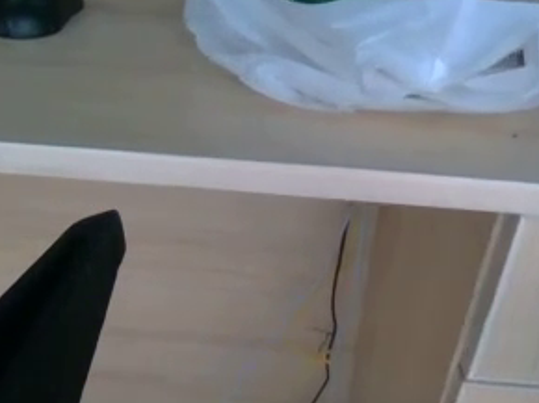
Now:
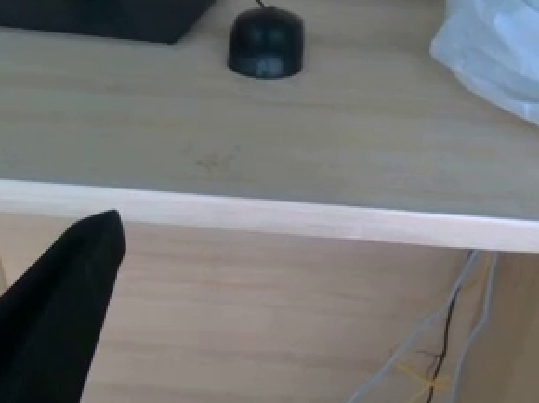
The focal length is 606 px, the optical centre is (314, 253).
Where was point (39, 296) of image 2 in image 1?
on the gripper
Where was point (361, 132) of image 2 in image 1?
[70, 83]
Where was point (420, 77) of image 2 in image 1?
[172, 38]
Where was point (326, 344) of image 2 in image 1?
[218, 320]
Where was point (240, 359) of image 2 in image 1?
[138, 335]
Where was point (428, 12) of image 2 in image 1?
out of view
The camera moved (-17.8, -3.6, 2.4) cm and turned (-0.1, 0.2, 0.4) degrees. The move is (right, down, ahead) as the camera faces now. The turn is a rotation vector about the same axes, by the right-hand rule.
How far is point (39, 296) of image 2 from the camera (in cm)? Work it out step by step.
Match in image 1: it moves with the camera, so can't triangulate
Depth by eye ≈ 9.9 cm
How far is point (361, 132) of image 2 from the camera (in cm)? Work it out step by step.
Match in image 1: (70, 83)
Lens distortion: small
With the camera's turn undone = (70, 83) rotated by (0.1, -0.2, -0.4) degrees = (66, 83)
Parallax in x = 66 − 361 = -295 px
Pixels from centre = 66 − 314 = -248 px
Depth = (focal length × move right − pixels from centre × move ahead) ÷ parallax = (606 × (-17.8) − (-248) × 2.4) ÷ (-295) = (-10786.8 − (-595.2)) ÷ (-295) = -10191.6 ÷ (-295) = 34.5 cm
